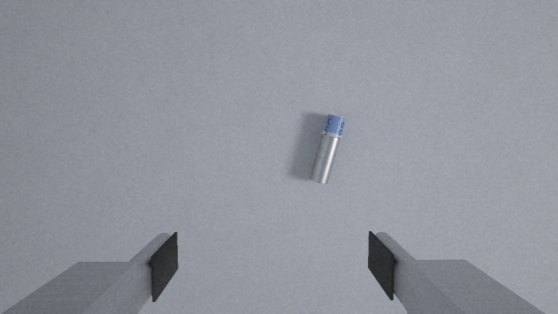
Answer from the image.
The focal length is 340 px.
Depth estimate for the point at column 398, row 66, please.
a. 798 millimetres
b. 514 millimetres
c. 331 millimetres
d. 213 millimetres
c.
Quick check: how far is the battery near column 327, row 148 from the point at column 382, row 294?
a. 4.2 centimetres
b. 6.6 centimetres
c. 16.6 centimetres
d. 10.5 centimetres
c.
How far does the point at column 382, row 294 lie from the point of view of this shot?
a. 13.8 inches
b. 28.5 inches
a.
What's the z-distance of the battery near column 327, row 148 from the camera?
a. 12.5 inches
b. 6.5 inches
a.
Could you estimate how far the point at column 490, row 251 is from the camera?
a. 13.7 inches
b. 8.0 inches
a.
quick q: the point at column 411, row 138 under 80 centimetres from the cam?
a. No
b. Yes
b.
